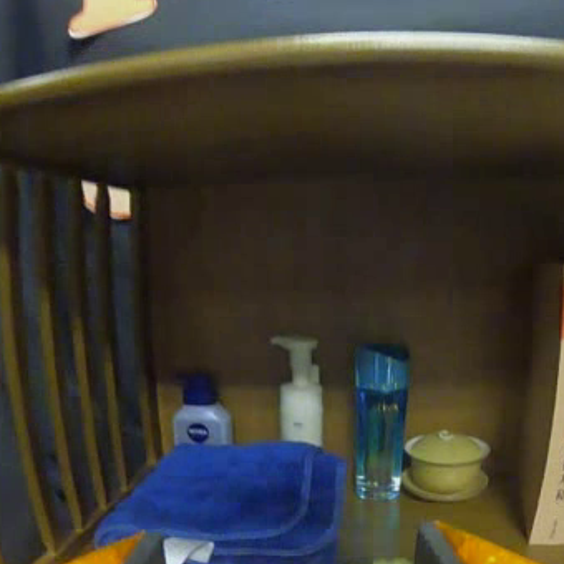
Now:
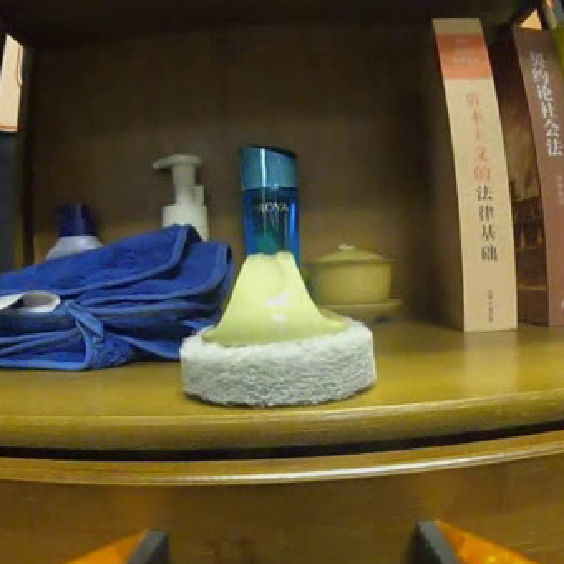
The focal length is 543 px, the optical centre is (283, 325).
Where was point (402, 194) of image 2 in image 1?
[504, 377]
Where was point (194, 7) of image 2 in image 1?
[313, 171]
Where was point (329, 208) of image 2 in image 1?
[434, 385]
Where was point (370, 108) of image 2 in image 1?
[484, 285]
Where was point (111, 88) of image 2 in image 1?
[227, 246]
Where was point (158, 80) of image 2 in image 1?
[275, 242]
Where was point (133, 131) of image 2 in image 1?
[251, 296]
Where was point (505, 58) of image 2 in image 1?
out of view
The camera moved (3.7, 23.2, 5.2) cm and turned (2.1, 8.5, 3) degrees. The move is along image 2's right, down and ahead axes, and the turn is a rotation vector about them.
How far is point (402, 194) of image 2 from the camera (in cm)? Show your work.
Match in image 1: (504, 377)
Lens distortion: too large to triangulate
Depth ≈ 55.5 cm
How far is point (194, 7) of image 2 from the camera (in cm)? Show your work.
Match in image 1: (313, 171)
Lens distortion: too large to triangulate
Depth ≈ 48.4 cm
